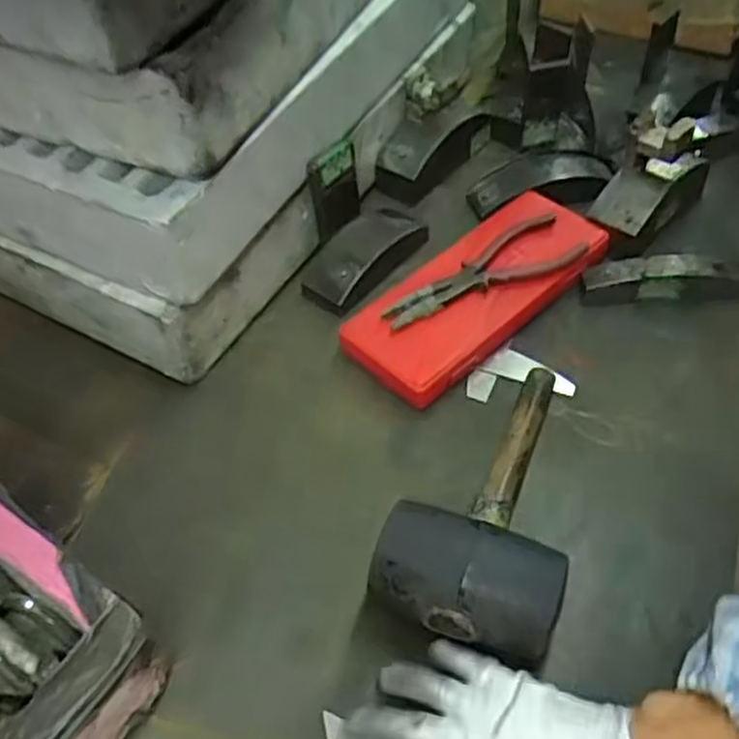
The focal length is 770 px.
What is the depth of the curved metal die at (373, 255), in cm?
71.3
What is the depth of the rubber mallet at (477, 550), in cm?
53.7
